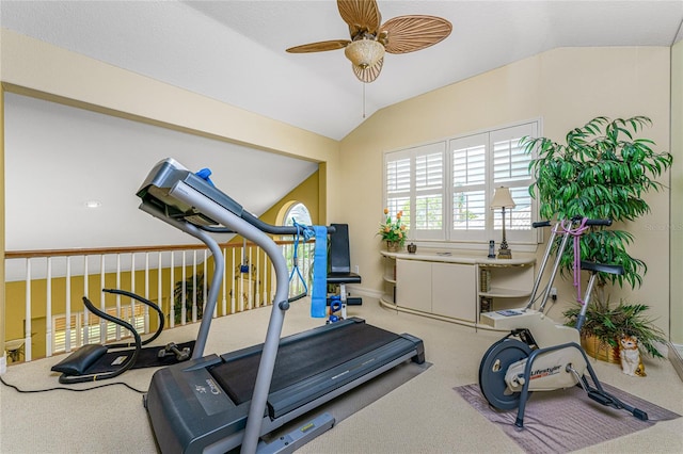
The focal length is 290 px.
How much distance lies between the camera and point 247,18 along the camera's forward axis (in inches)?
98.2

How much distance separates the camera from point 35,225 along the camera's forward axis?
3.69 metres

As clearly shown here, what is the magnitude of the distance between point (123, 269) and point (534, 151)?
673cm

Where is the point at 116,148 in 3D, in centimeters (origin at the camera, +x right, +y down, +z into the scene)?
(-252, -88, 324)

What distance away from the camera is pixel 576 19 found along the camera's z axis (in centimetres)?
246

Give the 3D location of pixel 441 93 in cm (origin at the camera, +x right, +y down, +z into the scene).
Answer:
(132, -177, 381)

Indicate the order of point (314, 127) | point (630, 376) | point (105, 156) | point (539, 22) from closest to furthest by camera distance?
point (630, 376), point (539, 22), point (105, 156), point (314, 127)

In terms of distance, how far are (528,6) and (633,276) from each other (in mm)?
2337

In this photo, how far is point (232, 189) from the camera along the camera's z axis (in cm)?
476

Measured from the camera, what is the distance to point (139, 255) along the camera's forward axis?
5145 millimetres

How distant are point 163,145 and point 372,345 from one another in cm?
328

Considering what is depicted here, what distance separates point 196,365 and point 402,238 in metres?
2.96

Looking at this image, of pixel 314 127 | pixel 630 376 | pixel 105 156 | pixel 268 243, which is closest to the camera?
pixel 268 243

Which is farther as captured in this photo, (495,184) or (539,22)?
(495,184)

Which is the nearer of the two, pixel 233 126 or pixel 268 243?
pixel 268 243

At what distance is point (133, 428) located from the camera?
5.27ft

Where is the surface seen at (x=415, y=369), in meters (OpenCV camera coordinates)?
(0.59, 1.13, 2.29)

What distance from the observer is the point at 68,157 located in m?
3.08

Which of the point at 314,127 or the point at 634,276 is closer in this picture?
the point at 634,276

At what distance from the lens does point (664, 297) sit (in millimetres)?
2521

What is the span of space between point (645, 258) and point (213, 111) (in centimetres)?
453

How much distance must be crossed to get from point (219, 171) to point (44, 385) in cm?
295

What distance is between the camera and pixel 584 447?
1.48 m
